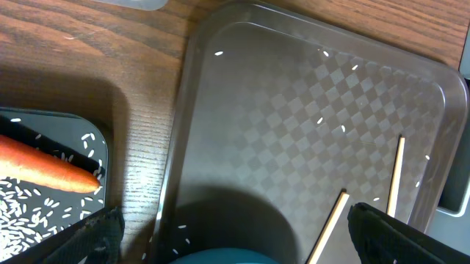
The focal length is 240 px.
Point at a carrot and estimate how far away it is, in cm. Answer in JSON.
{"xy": [28, 165], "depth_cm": 16.9}
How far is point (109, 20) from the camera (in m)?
0.182
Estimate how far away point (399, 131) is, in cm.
25.6
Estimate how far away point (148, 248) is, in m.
0.220
